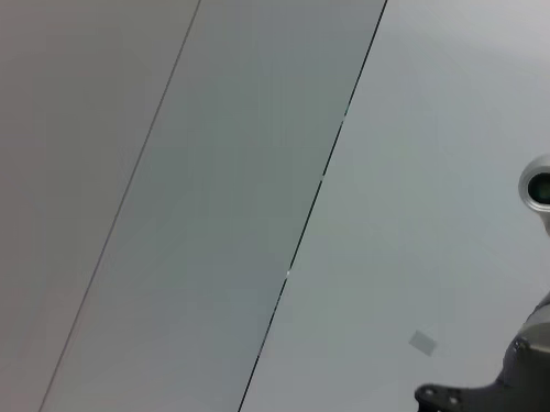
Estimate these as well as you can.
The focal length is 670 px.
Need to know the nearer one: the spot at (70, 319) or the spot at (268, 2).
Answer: The spot at (70, 319) is nearer the lens.
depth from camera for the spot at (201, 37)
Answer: 23.5 inches from the camera.
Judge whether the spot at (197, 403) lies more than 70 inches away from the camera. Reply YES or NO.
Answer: NO.
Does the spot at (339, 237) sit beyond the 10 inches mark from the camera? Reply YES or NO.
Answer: YES.
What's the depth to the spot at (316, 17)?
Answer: It's roughly 30.5 inches from the lens.
